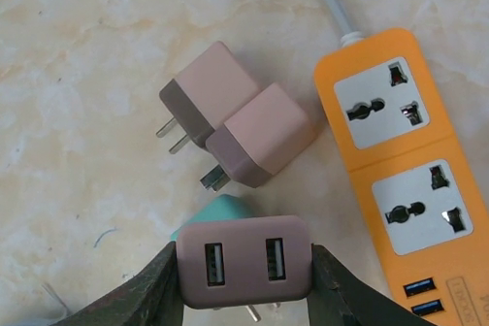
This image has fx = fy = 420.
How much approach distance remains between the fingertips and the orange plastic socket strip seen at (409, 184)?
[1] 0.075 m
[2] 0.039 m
[2]
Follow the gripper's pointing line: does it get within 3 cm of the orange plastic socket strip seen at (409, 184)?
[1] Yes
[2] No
[2]
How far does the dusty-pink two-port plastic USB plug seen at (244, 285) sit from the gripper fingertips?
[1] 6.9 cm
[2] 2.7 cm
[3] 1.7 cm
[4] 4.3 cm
[2]
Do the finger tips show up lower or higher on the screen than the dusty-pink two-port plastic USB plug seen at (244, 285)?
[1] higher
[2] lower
[1]
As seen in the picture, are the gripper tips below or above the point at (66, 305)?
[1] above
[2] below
[1]
